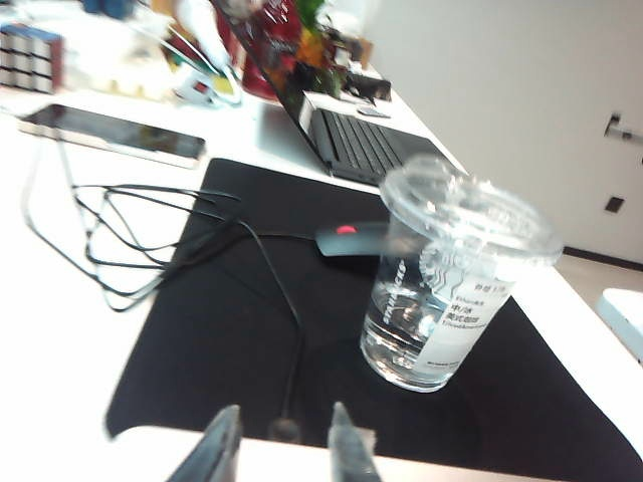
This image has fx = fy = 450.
(1) What depth would a depth sensor at the camera report for the spot at pixel column 133, row 250?
Solution: From where the picture was taken, the spot at pixel column 133, row 250 is about 30.9 centimeters away.
(2) Is the cup at column 447, row 292 less than 41 centimeters out from the lens? (yes/no)
Solution: yes
(3) depth from camera for the phone at column 112, row 133
Solution: From the lens, the phone at column 112, row 133 is about 45.2 centimeters away.
(4) checking depth order, the spot at pixel column 432, row 366 or the mouse at column 347, row 239 nearer the camera?
Solution: In this photo, of the spot at pixel column 432, row 366 and the mouse at column 347, row 239, the one closer to the camera is the spot at pixel column 432, row 366.
(5) Say the depth of the spot at pixel column 543, row 102.
Solution: The depth of the spot at pixel column 543, row 102 is 209.1 centimeters.
(6) For the spot at pixel column 447, row 272 and the spot at pixel column 96, row 211, whose distance to the camera is larger?
Solution: Of the spot at pixel column 447, row 272 and the spot at pixel column 96, row 211, the camera is farther from the spot at pixel column 96, row 211.
(7) Out of the spot at pixel column 532, row 133 and the spot at pixel column 316, row 209, which is closer in?
Solution: Between the spot at pixel column 532, row 133 and the spot at pixel column 316, row 209, the one closer to the camera is the spot at pixel column 316, row 209.
(8) Distance between the mouse at column 347, row 239 and the cup at column 447, row 292 please
Solution: The 3D distance between the mouse at column 347, row 239 and the cup at column 447, row 292 comes to 15.3 centimeters.
